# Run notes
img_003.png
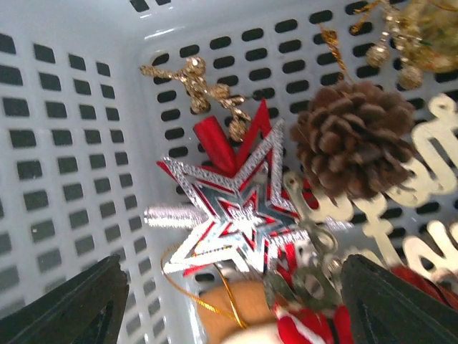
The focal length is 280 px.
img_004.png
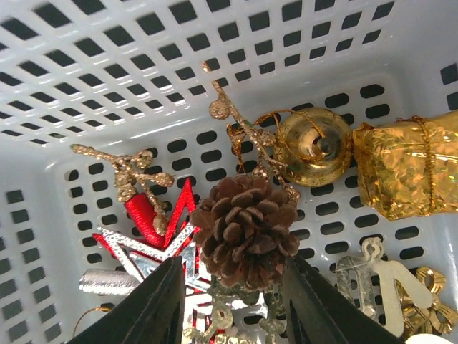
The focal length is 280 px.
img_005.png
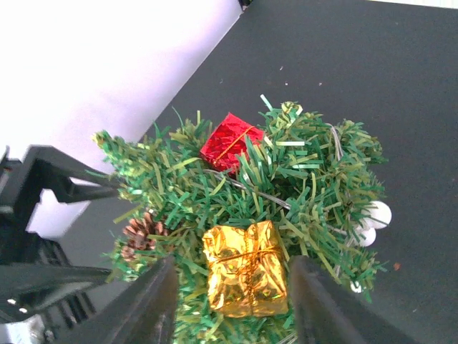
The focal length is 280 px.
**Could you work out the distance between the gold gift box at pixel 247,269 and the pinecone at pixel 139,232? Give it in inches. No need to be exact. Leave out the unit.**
3

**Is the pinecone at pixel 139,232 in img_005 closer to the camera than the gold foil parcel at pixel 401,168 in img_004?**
nope

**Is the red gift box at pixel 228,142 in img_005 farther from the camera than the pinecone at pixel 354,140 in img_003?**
yep

